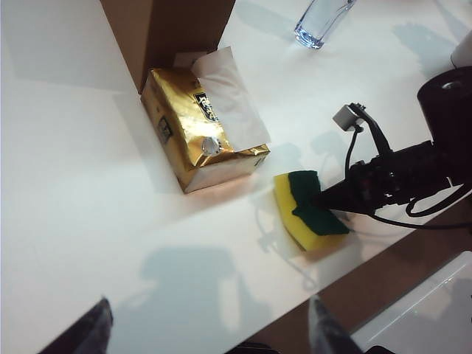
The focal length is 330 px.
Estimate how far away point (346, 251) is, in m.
0.436
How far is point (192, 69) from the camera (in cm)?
39.0
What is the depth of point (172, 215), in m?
0.365
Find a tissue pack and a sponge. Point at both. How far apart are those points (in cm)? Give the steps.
Tissue pack: at (202, 156), depth ≈ 34.7 cm
Sponge: at (313, 226), depth ≈ 41.8 cm
Offset across the image ≈ 15.5 cm
Depth offset = 41.8 − 34.7 = 7.1 cm
Distance = √(offset across the image² + depth offset²) = √(15.5² + 7.1²) = 17.0 cm
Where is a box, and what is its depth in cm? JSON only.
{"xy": [153, 29], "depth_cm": 34.0}
